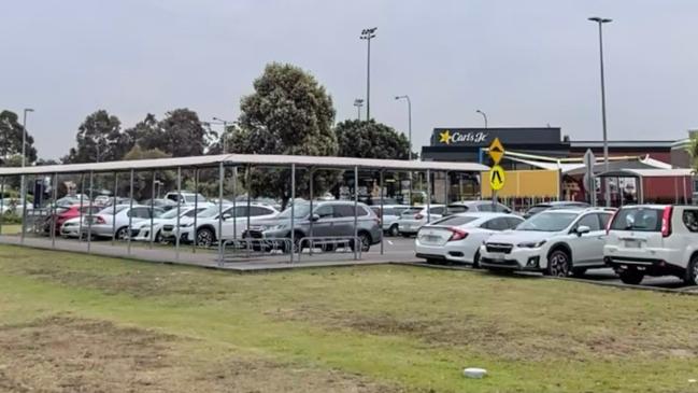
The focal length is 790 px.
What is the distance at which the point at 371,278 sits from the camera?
17266mm

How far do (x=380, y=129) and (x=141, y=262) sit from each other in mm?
42460

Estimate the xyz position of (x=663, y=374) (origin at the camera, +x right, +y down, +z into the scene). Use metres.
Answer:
(3.11, 1.76, 7.83)

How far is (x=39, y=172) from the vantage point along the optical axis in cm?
2905

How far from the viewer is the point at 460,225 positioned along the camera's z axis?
65.2 feet

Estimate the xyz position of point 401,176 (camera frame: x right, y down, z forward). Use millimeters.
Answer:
(2653, -1029, 39781)

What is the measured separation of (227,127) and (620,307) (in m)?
43.6

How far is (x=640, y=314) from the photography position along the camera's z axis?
11930 mm

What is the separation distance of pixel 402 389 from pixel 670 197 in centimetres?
3842

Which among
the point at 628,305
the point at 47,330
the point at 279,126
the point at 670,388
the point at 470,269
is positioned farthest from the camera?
the point at 279,126

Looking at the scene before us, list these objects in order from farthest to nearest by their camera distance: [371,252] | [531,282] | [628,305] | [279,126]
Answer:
[279,126] > [371,252] > [531,282] > [628,305]

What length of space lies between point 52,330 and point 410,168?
14372mm

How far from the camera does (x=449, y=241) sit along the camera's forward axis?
19656 millimetres

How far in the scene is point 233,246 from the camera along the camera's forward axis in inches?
878

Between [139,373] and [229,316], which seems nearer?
[139,373]

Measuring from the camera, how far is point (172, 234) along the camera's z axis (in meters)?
28.6

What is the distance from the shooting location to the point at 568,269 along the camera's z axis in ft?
57.6

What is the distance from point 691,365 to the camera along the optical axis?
8.29 meters

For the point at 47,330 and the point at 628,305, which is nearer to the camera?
the point at 47,330

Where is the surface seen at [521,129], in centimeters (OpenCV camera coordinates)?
(1599, -620, 7344)

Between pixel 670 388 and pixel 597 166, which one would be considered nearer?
pixel 670 388

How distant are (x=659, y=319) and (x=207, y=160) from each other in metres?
11.2

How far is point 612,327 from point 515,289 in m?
4.50
